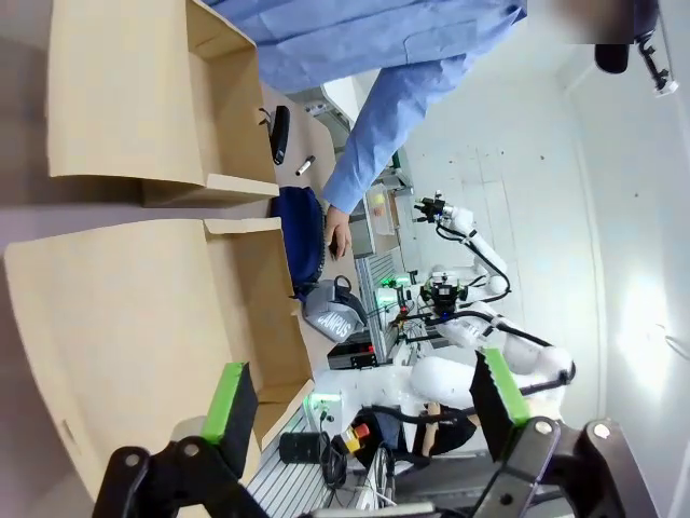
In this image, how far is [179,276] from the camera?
0.307 metres

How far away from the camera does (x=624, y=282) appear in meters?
2.603

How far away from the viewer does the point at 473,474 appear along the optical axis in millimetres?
3355

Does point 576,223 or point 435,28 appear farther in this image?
point 576,223

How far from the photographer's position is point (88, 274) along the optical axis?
0.713ft

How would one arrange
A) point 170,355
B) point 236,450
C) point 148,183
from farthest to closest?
point 148,183 > point 170,355 > point 236,450

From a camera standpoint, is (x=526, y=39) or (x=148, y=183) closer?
(x=148, y=183)

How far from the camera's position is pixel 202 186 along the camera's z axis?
0.355 meters

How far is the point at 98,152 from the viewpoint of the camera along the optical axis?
227mm

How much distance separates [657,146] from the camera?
1.814 metres

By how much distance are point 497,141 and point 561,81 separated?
35.18 inches

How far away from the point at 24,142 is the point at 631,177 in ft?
10.240

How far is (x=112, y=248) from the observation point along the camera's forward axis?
0.788 feet

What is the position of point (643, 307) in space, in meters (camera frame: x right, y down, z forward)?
(2.247, 0.318, 2.331)

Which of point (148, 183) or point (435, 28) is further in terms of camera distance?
point (435, 28)

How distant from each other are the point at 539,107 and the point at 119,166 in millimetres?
3757

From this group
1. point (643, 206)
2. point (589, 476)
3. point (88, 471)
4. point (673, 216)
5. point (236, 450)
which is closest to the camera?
point (589, 476)

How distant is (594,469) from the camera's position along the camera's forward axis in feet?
0.246

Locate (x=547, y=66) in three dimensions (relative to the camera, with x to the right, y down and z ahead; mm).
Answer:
(1839, -1802, 2905)

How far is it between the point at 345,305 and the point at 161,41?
0.595 metres

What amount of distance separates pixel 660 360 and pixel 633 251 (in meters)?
0.847

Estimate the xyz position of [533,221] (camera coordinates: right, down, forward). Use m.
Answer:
(1.715, -0.392, 3.274)

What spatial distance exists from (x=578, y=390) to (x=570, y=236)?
4.933 feet
